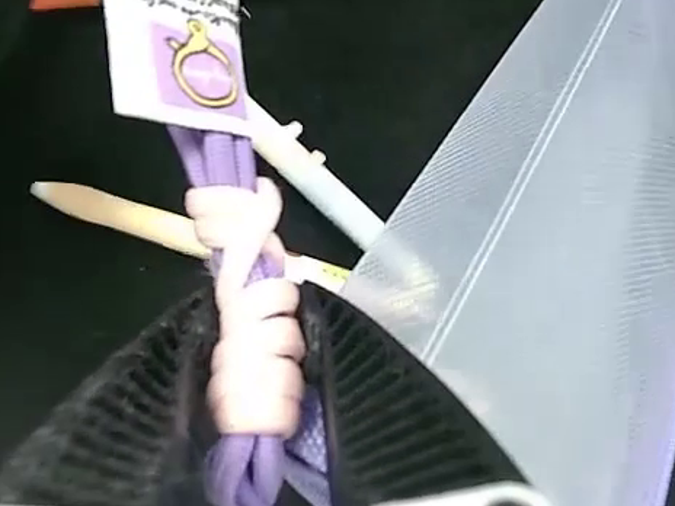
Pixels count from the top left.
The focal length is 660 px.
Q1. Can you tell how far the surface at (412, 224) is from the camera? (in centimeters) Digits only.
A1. 24.3

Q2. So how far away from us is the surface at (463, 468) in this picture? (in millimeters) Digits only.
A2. 92

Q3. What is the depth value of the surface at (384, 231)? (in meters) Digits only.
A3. 0.242

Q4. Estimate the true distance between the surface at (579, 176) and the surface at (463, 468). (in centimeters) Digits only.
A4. 18.7

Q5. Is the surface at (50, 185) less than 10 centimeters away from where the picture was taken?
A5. no

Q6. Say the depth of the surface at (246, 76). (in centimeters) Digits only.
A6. 23.1

